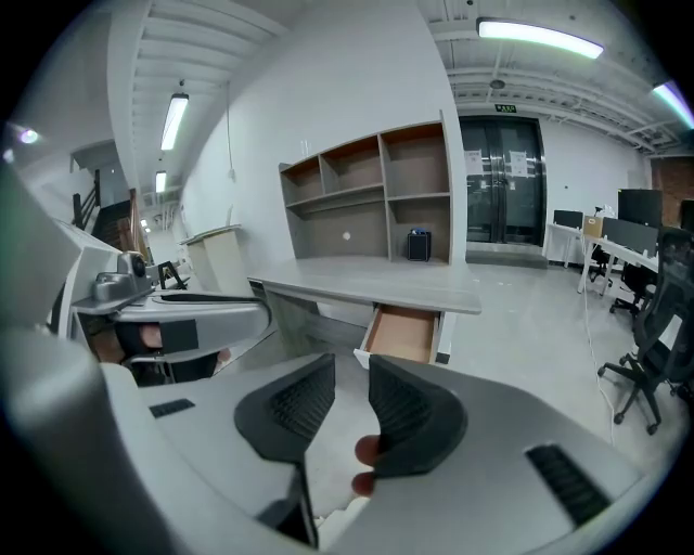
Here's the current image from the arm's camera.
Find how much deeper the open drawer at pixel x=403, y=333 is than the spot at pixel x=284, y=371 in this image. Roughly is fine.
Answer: 16 in
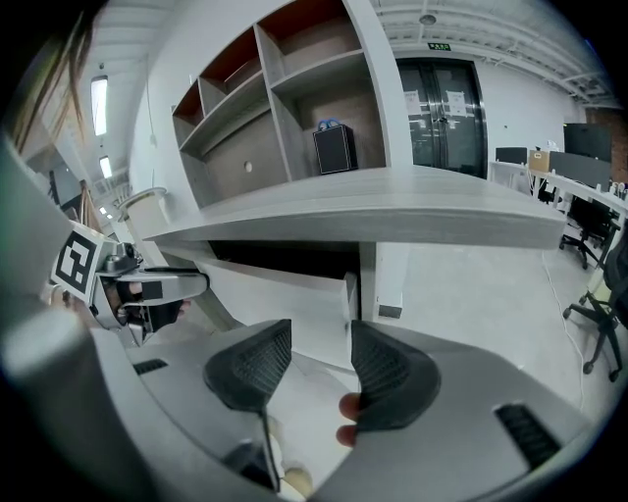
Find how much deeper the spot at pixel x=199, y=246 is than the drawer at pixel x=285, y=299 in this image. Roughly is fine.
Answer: 4 in
